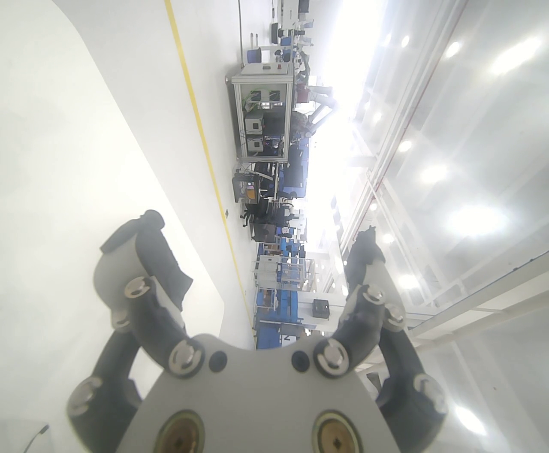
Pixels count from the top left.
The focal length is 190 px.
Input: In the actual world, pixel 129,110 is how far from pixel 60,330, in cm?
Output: 131.2 centimeters
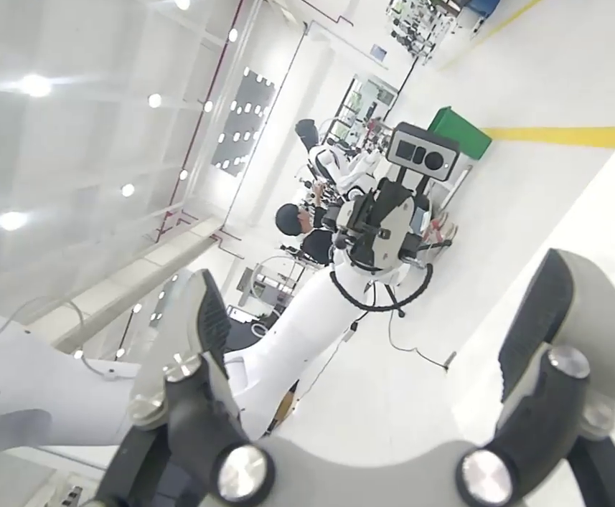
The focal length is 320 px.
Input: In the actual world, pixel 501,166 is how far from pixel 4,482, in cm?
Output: 761.2 centimeters
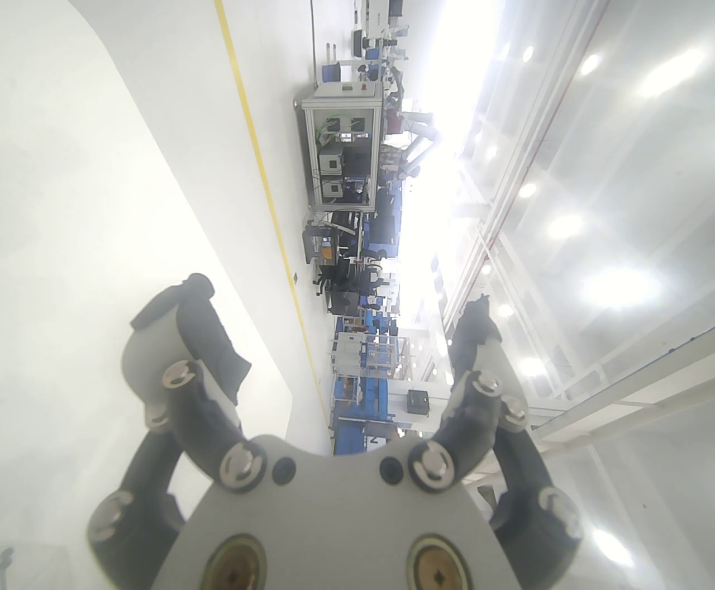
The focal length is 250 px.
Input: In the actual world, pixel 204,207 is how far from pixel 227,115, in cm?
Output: 59.9 centimeters
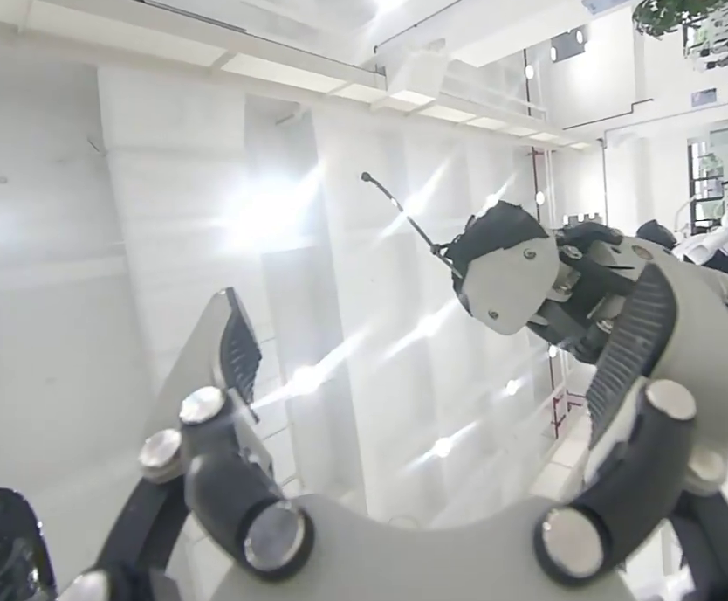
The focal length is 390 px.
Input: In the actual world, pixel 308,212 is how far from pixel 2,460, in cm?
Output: 412.4 centimeters
